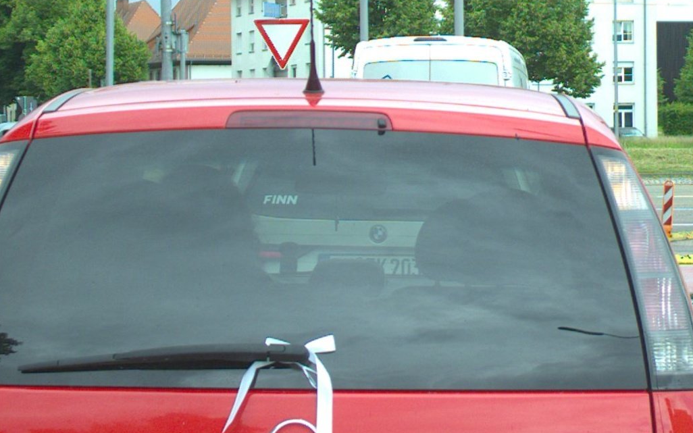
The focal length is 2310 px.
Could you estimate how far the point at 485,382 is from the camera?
3940 millimetres

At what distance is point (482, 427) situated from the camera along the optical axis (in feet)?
13.0

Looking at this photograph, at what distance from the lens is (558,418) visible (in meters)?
3.94

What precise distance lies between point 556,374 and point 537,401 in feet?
0.59

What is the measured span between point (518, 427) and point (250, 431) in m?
0.46

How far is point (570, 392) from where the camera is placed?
4015mm

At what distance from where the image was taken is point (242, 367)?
387 cm

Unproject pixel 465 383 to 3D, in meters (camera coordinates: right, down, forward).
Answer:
(0.21, 0.29, 4.00)

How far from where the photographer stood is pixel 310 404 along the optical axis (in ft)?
13.3

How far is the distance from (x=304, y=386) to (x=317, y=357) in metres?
0.16

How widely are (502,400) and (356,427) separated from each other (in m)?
0.25

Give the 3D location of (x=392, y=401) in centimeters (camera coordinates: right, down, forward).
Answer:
(8, 32, 402)

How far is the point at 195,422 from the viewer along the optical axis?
394 centimetres

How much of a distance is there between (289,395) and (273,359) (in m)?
0.07

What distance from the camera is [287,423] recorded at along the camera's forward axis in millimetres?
3948

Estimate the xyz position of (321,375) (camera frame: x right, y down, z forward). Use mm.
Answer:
(-42, 271, 3976)

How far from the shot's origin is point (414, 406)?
3972 mm

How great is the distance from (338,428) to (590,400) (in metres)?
0.44
